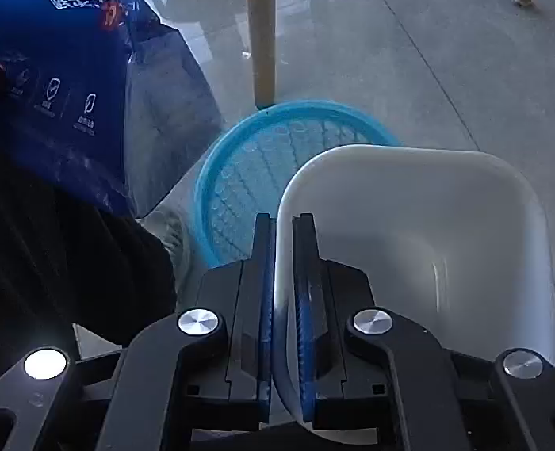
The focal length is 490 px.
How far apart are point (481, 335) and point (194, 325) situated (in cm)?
9.1

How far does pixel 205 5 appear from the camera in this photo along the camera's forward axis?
1.05 m

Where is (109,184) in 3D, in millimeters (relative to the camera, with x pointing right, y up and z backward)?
(-62, 13, -174)

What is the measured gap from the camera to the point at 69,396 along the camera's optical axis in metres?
0.07

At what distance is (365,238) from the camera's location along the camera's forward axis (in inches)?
5.82

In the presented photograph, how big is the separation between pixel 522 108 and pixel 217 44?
0.65 m

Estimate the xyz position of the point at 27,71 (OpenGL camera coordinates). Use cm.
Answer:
(-11.2, 6.3, -18.9)

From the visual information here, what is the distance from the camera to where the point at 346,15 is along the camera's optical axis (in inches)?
38.35

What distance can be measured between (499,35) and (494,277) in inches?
37.28

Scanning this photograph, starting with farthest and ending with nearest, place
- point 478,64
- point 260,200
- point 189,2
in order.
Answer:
1. point 189,2
2. point 478,64
3. point 260,200

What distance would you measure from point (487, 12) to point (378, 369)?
3.475ft

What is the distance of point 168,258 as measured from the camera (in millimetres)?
754

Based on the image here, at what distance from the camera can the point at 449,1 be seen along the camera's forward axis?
3.107 ft

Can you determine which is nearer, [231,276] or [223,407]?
[223,407]

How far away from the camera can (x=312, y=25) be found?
0.97m

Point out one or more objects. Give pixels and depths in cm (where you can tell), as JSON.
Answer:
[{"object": "white plastic tub", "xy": [430, 228], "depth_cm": 14.6}, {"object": "light blue mesh basket", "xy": [265, 165]}]

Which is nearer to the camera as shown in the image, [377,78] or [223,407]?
[223,407]

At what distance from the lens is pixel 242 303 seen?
0.10 meters
